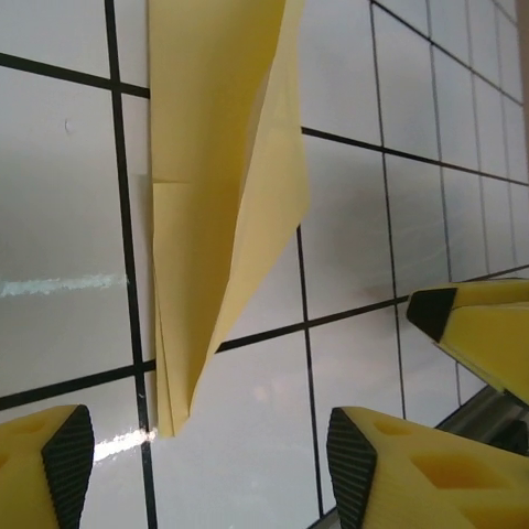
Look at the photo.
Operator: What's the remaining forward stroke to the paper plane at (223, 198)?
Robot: 110 millimeters.
